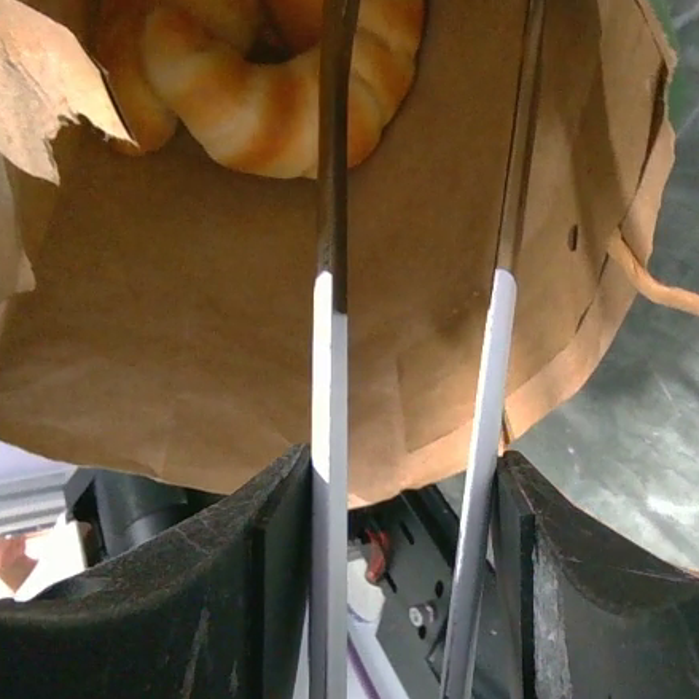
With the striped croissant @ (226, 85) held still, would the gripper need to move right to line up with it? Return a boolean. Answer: false
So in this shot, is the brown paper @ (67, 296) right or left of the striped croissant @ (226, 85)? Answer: left
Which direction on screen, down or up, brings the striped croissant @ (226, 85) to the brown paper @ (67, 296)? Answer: down
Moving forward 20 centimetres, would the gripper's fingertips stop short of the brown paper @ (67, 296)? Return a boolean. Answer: false
